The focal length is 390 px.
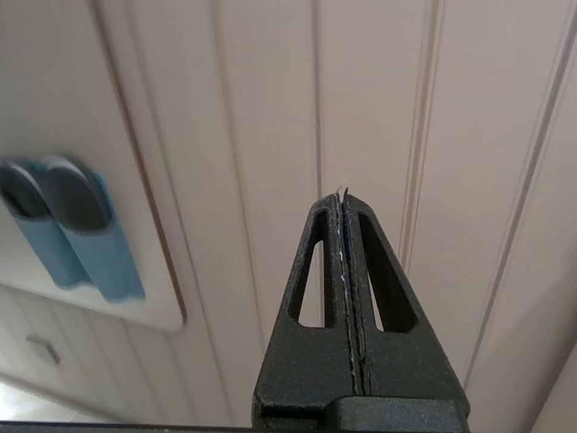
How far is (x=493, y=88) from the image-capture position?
1.324ft

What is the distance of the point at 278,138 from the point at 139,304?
53.5cm

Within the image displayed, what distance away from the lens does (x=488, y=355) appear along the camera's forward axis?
60.0cm

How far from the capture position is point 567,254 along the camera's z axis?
0.47 m

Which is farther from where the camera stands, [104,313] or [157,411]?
[157,411]

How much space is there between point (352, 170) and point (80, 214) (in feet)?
1.54

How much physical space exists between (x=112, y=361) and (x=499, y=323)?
1.07m

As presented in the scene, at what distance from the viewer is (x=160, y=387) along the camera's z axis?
1.15 m

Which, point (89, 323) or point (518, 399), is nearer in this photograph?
point (518, 399)

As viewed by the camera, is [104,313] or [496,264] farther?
[104,313]

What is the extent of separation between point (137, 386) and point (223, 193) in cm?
87.4

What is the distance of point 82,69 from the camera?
56.0 cm

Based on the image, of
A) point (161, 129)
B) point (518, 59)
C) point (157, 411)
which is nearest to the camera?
point (518, 59)

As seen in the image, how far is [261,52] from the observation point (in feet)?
1.58

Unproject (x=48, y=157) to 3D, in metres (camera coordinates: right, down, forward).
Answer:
(-0.404, -0.099, 0.677)

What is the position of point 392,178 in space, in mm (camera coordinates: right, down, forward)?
(136, -50, 505)

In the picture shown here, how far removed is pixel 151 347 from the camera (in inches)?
40.23

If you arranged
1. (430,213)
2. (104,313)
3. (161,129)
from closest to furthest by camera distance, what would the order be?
(430,213) < (161,129) < (104,313)

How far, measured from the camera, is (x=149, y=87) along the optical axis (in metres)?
0.57

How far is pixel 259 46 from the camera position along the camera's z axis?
0.48 meters

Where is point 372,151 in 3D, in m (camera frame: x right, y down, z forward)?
(0.108, -0.083, 0.496)

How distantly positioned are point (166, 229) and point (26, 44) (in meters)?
0.34

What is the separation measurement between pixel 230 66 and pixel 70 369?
1.26 metres
